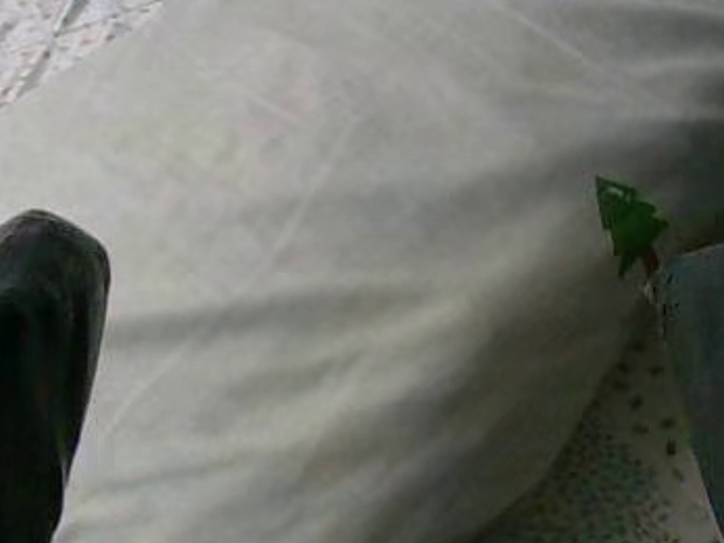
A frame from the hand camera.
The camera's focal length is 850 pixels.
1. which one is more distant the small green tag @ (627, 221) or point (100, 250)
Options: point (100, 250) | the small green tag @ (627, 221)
the small green tag @ (627, 221)
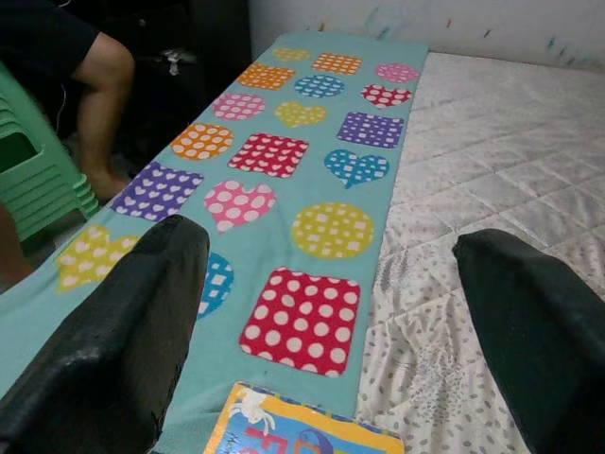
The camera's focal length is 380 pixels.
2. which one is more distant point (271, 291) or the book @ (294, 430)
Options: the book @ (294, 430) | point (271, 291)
point (271, 291)
